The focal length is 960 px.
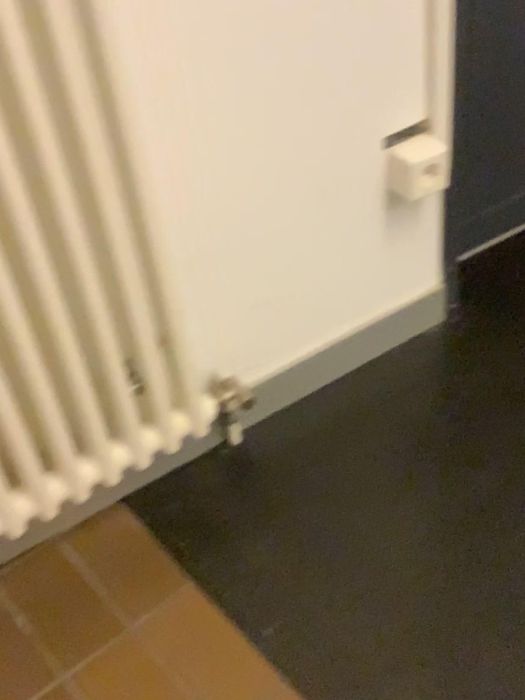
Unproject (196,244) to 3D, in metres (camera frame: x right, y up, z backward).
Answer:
(-0.09, 0.14, -1.31)

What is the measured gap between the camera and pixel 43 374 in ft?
3.97

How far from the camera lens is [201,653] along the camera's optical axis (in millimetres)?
1269

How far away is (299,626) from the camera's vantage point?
1.28 metres

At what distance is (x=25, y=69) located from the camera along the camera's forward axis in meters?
0.96

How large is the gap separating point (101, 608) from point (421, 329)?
701 millimetres

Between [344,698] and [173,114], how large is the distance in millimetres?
750

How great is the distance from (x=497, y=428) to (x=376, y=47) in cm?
61

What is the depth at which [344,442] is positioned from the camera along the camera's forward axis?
150 cm

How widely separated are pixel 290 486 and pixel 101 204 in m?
0.56

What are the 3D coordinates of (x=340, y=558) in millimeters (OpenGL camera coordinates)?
(109, -293, -1348)

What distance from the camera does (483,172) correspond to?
172 cm

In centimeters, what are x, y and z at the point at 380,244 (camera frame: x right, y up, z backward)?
(19, 17, -151)

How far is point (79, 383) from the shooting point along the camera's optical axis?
4.04ft

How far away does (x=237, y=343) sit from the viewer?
146 cm

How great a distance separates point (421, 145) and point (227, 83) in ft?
1.18

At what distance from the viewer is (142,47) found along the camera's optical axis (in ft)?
3.65
